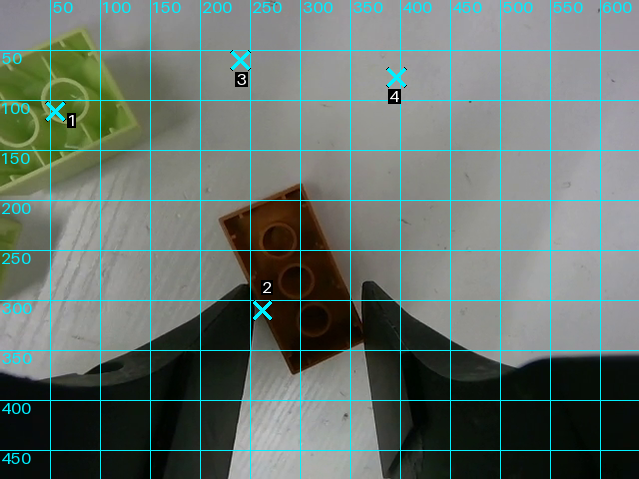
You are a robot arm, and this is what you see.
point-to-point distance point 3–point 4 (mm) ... 58
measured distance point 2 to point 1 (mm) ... 90
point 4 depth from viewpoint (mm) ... 149
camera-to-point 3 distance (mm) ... 141
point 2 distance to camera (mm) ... 141
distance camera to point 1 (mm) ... 116
